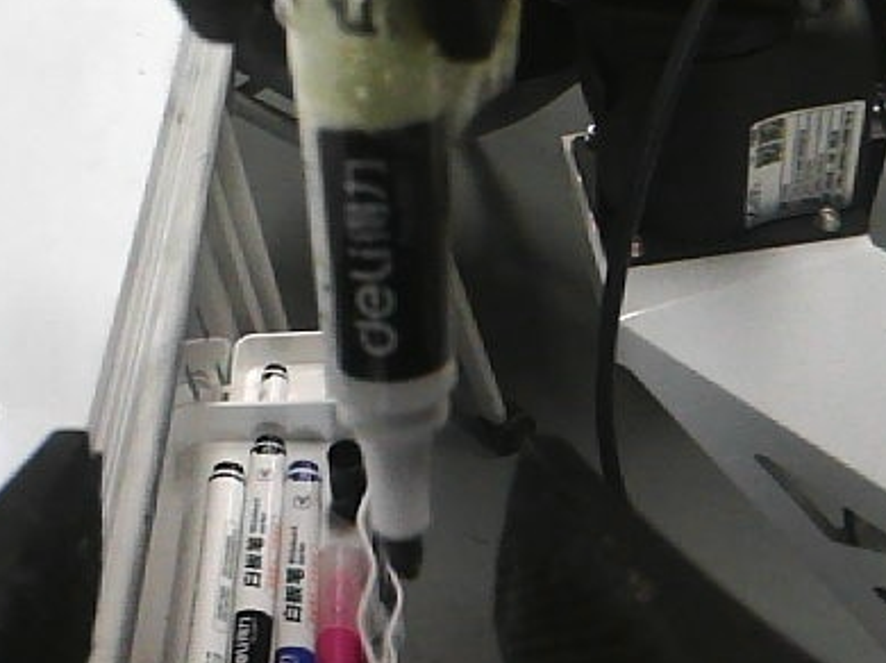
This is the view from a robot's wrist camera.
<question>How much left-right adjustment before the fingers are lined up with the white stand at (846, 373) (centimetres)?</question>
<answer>19.1 right</answer>
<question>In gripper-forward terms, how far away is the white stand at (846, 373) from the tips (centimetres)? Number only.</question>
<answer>24.3</answer>
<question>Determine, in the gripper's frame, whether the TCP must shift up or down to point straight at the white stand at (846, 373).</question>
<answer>down</answer>
